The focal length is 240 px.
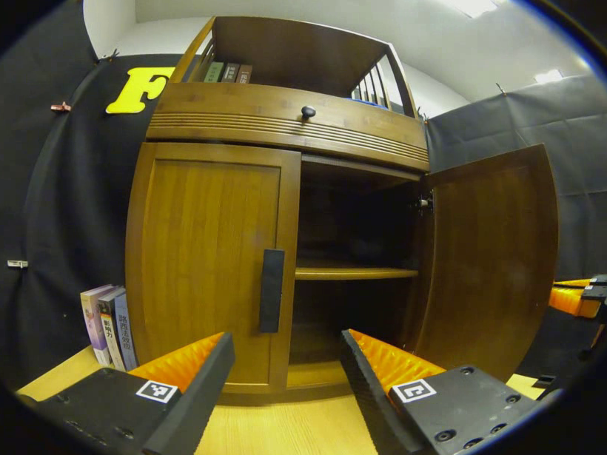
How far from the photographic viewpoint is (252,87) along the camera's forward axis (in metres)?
0.370

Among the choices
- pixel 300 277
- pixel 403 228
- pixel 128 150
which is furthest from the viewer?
pixel 128 150

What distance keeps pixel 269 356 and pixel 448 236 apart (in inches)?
16.18

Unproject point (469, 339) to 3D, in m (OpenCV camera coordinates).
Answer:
(0.307, 0.230, 0.305)

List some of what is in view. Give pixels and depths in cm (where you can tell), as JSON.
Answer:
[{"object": "wooden shoe cabinet", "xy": [288, 123], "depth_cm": 37.8}, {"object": "black vertical handle", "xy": [272, 291], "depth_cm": 32.5}, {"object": "light wooden tabletop", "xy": [273, 441]}, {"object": "shelf", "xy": [354, 273], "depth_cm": 41.6}]

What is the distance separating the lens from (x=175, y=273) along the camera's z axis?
32.0 cm

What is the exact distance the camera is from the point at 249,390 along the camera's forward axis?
34.7 cm

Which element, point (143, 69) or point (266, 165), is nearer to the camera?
point (266, 165)

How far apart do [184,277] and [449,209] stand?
48.8cm

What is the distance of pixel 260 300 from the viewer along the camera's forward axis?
1.056 feet

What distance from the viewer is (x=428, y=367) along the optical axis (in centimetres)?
8.5

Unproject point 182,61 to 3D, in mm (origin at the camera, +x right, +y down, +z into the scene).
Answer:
(-266, -430, 357)

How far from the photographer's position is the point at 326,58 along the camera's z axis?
2.138ft

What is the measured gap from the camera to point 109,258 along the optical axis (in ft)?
2.066

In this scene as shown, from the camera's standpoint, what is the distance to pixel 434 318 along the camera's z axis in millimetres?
390

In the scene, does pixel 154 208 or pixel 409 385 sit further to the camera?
pixel 154 208

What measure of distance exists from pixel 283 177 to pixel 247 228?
0.108 m

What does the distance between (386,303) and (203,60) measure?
942 mm
